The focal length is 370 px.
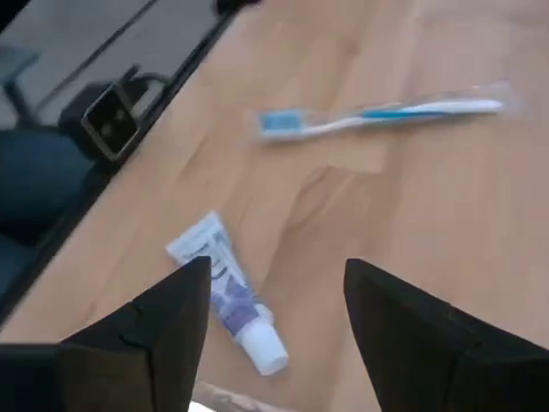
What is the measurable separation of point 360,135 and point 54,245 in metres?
0.23

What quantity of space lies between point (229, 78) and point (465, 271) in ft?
0.82

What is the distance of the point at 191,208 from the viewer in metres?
0.25

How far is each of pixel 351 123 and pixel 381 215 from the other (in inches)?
3.04

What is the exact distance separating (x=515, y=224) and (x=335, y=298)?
0.10 metres

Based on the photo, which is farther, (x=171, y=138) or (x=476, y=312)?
(x=171, y=138)

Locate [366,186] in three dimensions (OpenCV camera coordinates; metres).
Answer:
(0.056, -0.012, 0.235)

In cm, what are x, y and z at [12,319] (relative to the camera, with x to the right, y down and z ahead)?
(-16.2, 7.0, 21.8)

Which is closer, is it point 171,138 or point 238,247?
point 238,247

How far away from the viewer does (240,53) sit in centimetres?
36.2

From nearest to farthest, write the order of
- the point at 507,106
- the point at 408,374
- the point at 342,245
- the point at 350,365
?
the point at 408,374 < the point at 350,365 < the point at 342,245 < the point at 507,106

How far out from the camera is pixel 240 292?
18.2 cm

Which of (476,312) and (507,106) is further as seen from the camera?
(507,106)

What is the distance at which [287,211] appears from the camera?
0.764 feet

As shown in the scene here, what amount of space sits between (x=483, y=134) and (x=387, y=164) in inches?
2.48

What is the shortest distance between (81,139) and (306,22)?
246 mm

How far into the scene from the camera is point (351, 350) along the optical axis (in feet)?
0.58

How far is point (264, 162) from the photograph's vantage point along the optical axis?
26.3 centimetres

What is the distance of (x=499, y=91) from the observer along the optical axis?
0.27m

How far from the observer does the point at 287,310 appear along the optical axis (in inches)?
7.63

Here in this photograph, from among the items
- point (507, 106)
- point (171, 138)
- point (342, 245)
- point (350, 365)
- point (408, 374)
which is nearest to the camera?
point (408, 374)

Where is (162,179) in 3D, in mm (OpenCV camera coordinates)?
(-83, -19, 272)

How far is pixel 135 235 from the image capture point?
0.24 m
